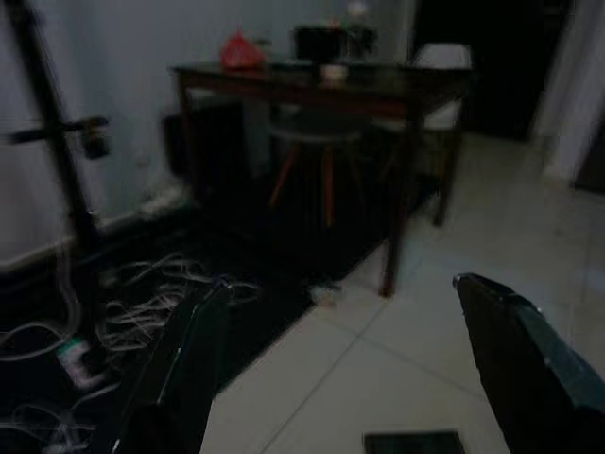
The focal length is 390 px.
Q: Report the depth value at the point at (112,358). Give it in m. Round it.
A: about 1.02 m
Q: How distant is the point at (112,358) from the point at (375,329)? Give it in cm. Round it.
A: about 74 cm
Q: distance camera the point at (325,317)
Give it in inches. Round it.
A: about 47 in
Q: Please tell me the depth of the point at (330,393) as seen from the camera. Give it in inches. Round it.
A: about 39 in
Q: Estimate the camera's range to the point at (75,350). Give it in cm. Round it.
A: about 104 cm
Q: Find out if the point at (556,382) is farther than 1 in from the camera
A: yes
